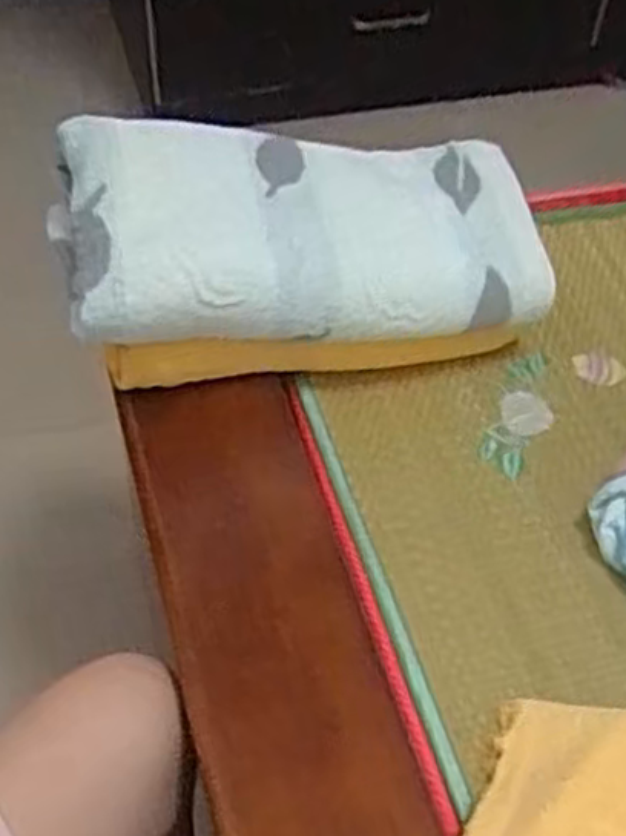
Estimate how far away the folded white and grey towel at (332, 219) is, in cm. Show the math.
Edge pixels: (49, 234), (540, 234)
Physical span ≈ 34.9 cm
Span in pixels = 540 - 49 = 491 px
Focal length ≈ 1040 px
Depth = focal length × physical span / span in pixels = 1040 × 34.9 / 491 = 73.9 cm
